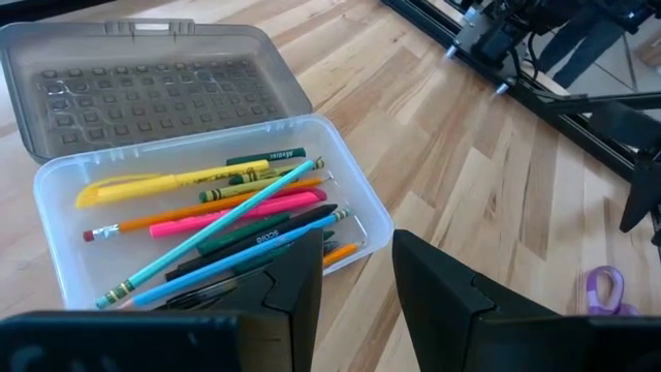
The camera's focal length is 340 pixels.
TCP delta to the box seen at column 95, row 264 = left 17 cm; down 7 cm; forward 9 cm
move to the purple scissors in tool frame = right 32 cm; down 20 cm; forward 22 cm
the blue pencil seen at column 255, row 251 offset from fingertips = left 7 cm; down 8 cm; forward 13 cm
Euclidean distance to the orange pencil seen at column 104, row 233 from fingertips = 20 cm
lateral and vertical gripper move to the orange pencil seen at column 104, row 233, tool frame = left 16 cm; down 5 cm
